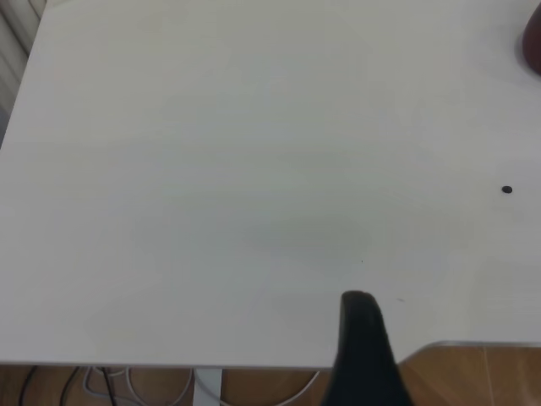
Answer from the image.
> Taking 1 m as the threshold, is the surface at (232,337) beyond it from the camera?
no
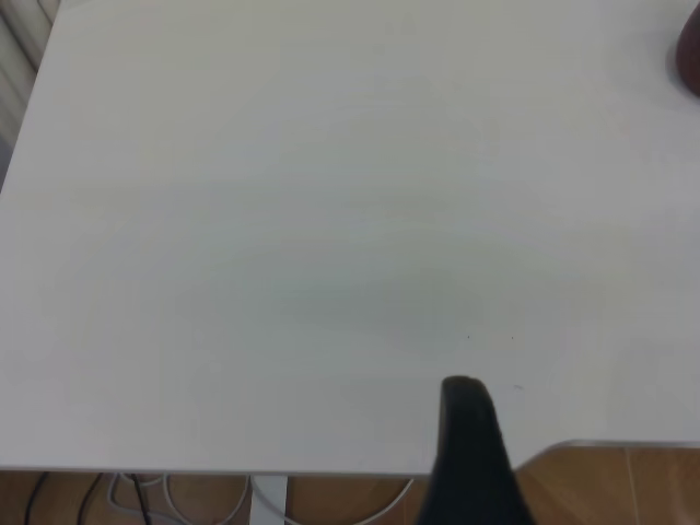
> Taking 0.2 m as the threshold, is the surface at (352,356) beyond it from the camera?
yes
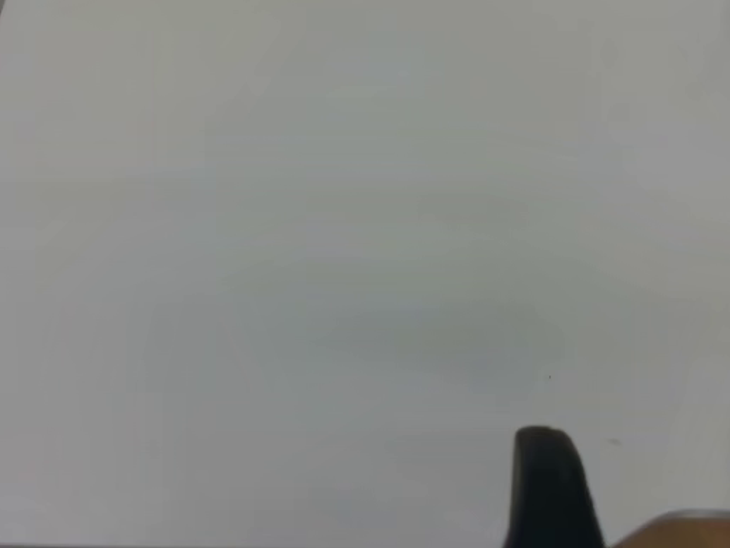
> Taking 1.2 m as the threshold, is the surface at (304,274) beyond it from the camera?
no
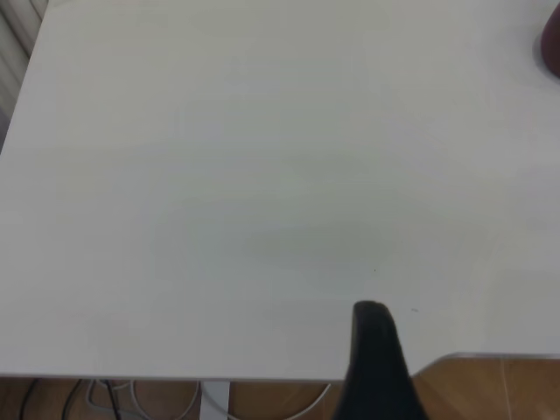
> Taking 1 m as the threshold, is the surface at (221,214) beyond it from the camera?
no
